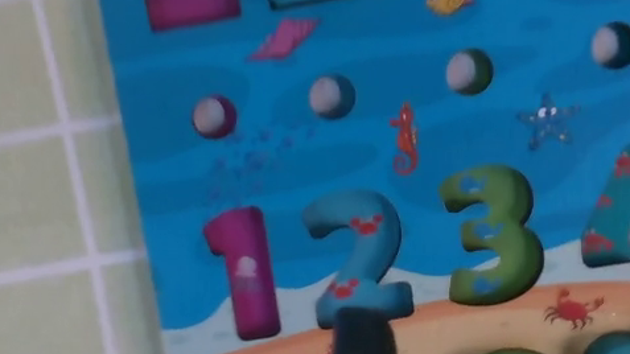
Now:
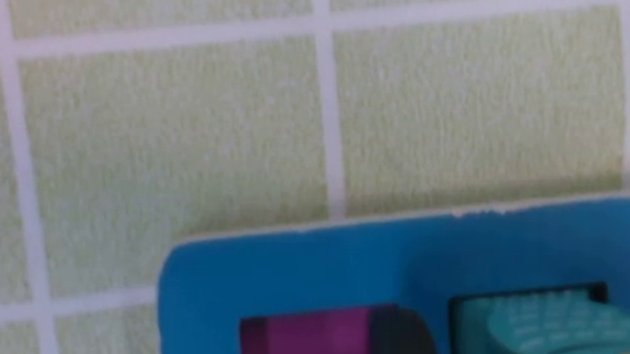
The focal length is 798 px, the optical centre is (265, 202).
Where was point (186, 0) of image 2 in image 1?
out of view
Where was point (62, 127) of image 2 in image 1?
out of view
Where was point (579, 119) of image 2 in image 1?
out of view
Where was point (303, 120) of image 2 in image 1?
out of view
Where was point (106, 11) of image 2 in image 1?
out of view
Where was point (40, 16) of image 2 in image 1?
out of view
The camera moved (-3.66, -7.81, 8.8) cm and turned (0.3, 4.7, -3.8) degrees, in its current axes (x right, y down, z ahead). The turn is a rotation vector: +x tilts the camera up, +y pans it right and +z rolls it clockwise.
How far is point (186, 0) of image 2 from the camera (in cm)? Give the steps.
Match in image 1: out of view, so can't triangulate
Depth by eye ≈ 11.7 cm
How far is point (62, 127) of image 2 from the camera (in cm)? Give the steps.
Match in image 1: out of view, so can't triangulate
Depth by eye ≈ 11.9 cm
